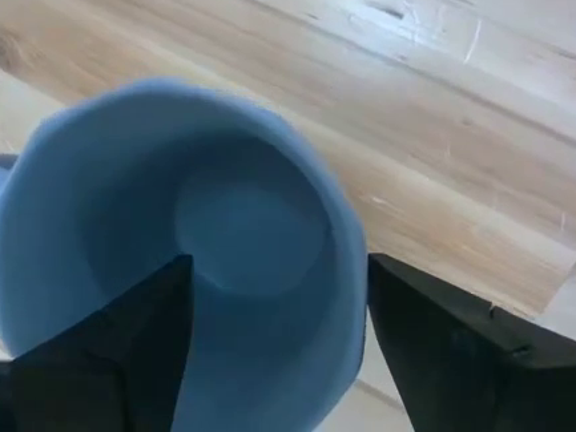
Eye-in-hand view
> how do i move the hand so it points straight at the light blue mug, left/right and up/down
[centimetres]
left by 3.7, up by 1.0
> Depth reading at the light blue mug in centimetres? Leave out the unit.
15.2
